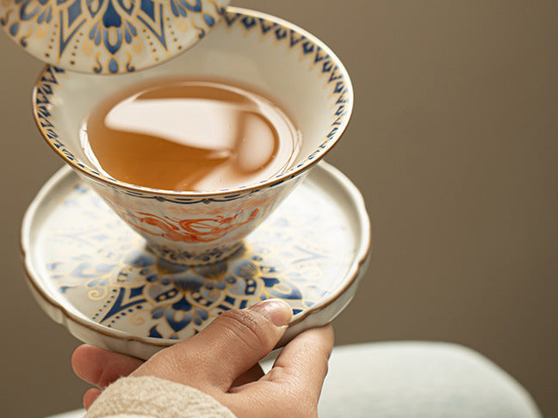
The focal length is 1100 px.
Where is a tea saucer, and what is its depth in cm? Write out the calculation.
Position in the image: (191, 296)
Edge pixels: (26, 275), (367, 255)
Apparent size = sqrt((367 - 26)^2 + (275 - 255)^2) = 342 px
True size ≈ 11.2 cm
Distance from the camera = focal length * true size / apparent size = 1100 * 11.2 / 342 = 36.0 cm
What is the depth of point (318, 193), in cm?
39.7
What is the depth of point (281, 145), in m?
0.346
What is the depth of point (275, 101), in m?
0.363
